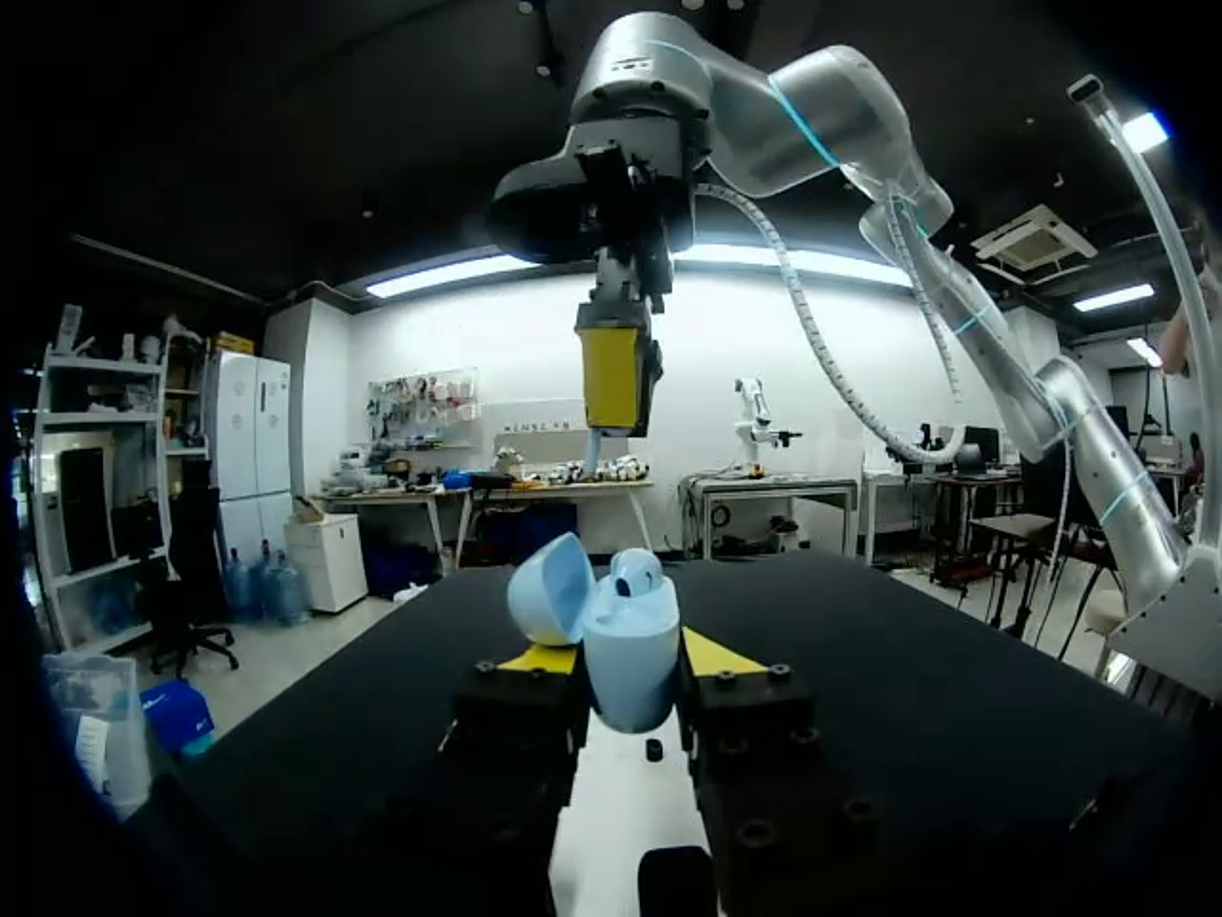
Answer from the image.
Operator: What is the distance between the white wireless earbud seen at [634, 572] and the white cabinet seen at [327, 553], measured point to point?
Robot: Around 106.6 inches, point to point.
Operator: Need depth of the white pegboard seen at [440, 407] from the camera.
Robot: It's 118.4 inches away.
